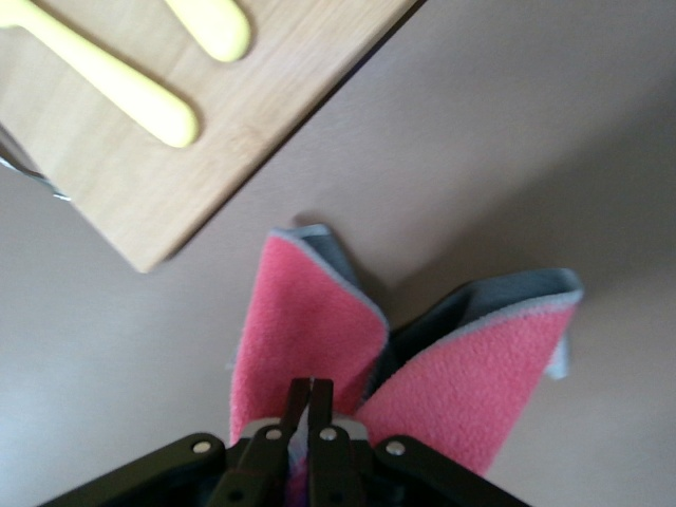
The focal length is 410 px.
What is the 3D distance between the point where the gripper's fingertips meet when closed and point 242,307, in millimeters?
99

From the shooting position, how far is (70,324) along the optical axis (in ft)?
0.957

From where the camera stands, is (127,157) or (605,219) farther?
(127,157)

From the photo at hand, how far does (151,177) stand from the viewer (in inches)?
8.24

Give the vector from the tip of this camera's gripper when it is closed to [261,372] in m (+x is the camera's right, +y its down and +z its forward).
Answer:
(-0.022, -0.011, 0.004)

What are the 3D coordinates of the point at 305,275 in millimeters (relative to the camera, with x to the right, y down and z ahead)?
(-17, 10, 199)

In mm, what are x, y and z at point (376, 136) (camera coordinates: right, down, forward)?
(16, -54, 188)

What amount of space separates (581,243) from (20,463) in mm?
506

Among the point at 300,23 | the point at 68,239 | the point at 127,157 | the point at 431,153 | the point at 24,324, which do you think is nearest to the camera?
the point at 300,23

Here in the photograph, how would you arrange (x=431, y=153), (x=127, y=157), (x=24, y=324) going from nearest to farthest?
(x=431, y=153) < (x=127, y=157) < (x=24, y=324)

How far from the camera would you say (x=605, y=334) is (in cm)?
19.8

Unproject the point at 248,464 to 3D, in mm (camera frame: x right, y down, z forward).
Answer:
(-23, 53, 103)

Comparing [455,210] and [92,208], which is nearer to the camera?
[455,210]

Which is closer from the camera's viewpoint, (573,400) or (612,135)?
(612,135)

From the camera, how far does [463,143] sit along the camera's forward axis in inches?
7.08

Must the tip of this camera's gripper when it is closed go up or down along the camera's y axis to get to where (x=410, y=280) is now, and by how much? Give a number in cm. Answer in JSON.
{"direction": "up", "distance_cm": 4.7}

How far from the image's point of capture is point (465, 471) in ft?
0.329

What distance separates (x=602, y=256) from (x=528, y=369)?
0.073 metres

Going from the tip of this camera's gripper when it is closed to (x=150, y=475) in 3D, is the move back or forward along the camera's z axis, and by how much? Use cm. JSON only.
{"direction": "back", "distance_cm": 6.6}

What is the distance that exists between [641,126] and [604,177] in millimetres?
23

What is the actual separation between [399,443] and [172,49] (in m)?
0.182

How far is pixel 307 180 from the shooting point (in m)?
0.204

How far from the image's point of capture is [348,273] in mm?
215

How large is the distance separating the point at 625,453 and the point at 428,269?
5.94 inches

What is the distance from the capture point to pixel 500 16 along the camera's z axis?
15.8cm

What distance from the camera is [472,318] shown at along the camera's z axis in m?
0.200

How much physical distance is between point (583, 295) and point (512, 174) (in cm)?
6.9
